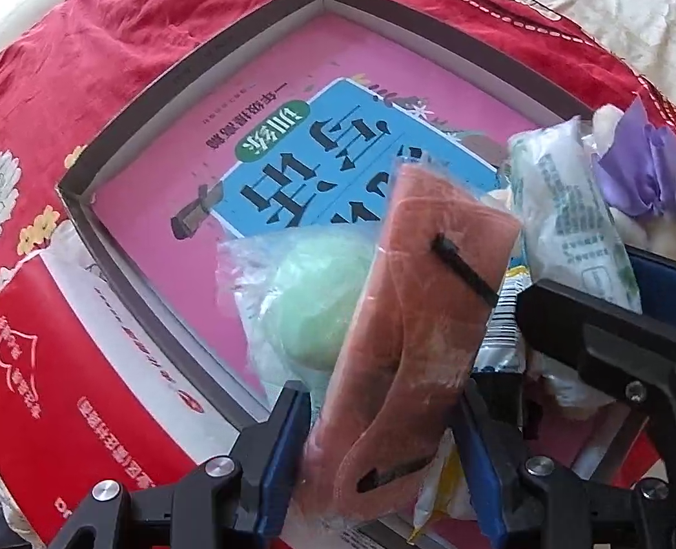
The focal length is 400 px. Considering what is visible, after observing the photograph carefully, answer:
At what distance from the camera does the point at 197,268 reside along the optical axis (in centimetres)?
18.9

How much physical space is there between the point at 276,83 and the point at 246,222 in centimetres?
9.6

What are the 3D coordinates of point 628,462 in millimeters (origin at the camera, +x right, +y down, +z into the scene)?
(145, 95, 144)

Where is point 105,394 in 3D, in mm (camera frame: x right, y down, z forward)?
(-67, 33, 95)

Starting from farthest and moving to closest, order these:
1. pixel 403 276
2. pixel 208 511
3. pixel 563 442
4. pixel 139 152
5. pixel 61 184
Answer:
pixel 139 152 → pixel 61 184 → pixel 563 442 → pixel 403 276 → pixel 208 511

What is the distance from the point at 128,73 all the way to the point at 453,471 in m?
0.333

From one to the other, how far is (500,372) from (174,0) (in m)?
0.372

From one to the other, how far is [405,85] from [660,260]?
180 millimetres

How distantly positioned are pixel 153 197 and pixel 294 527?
0.182 metres

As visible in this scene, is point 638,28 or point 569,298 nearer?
point 569,298

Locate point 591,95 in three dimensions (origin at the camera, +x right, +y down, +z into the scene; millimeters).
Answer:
(166, -124, 208)

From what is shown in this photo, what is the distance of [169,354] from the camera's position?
0.147m

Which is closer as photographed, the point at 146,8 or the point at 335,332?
the point at 335,332

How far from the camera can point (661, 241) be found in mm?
102

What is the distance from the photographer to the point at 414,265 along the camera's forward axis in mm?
84

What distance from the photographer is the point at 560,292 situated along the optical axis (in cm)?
8.1

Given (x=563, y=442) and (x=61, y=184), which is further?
(x=61, y=184)

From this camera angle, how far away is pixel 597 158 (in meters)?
0.108

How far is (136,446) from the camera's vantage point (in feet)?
0.295

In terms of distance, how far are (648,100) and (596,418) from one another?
0.222 m

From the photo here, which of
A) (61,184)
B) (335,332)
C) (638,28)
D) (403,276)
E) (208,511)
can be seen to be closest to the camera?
(208,511)

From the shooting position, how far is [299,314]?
0.383 feet

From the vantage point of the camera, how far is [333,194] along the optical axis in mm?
195
